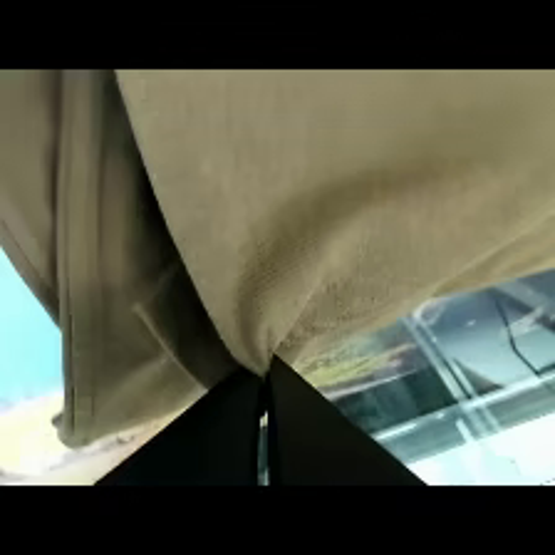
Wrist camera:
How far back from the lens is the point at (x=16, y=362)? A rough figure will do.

Its depth is about 0.26 m.

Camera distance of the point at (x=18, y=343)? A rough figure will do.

That's 0.25 m.

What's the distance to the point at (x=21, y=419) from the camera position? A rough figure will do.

0.28 m from the camera.

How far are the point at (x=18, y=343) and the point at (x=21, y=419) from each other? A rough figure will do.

Just about 0.05 m.

